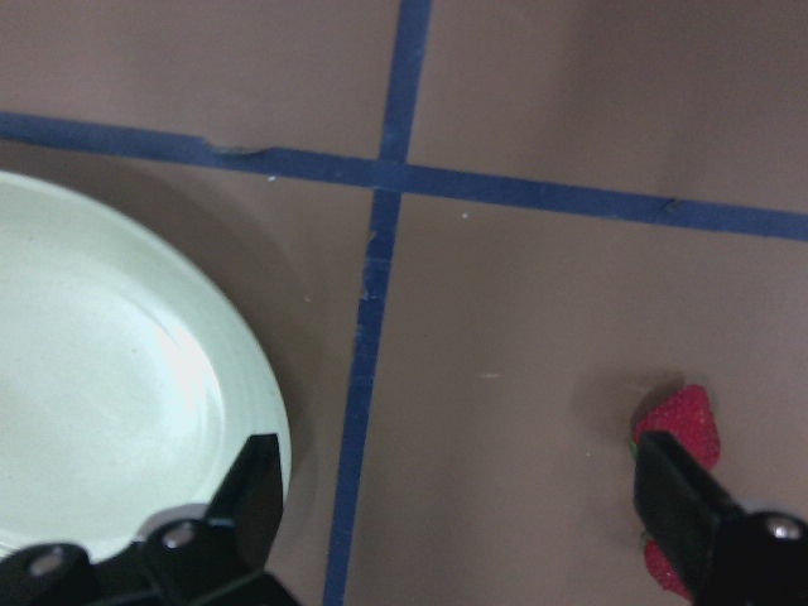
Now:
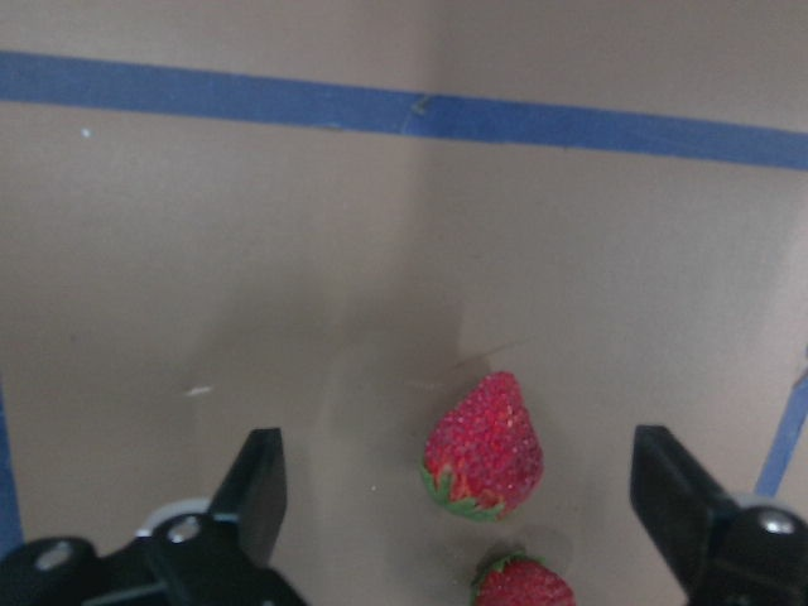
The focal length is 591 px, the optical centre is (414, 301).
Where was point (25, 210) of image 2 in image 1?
[419, 257]
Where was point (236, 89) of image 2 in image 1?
[557, 193]
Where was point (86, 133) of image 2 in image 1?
[465, 216]
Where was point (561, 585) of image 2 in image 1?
hidden
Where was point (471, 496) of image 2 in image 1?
hidden
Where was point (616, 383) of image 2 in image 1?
[775, 401]
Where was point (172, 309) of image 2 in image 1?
[488, 323]
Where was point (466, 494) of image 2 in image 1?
hidden
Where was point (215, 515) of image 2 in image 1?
on the gripper
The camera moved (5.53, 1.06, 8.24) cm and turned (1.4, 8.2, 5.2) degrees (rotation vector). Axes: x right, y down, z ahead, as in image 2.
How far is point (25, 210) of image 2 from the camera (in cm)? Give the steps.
In image 1: (419, 257)
Lens distortion: small
With the camera's turn undone = (419, 257) rotated by (-1.4, -8.2, -5.2) degrees = (331, 275)
Parallax in x = 331 - 25 = 306 px
Pixels from centre = 331 - 414 = -83 px
Depth = (focal length * move right - pixels from centre * move ahead) / parallax = (591 * 5.53 - (-83) * 8.24) / 306 = (3268.23 - (-683.92)) / 306 = 3952.15 / 306 = 12.9 cm
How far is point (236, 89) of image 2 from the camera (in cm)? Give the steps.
In image 1: (557, 193)
Lens distortion: small
With the camera's turn undone = (557, 193) rotated by (-1.4, -8.2, -5.2) degrees = (460, 202)
Parallax in x = 460 - 236 = 224 px
Pixels from centre = 460 - 414 = 46 px
Depth = (focal length * move right - pixels from centre * move ahead) / parallax = (591 * 5.53 - 46 * 8.24) / 224 = (3268.23 - 379.04) / 224 = 2889.19 / 224 = 12.9 cm
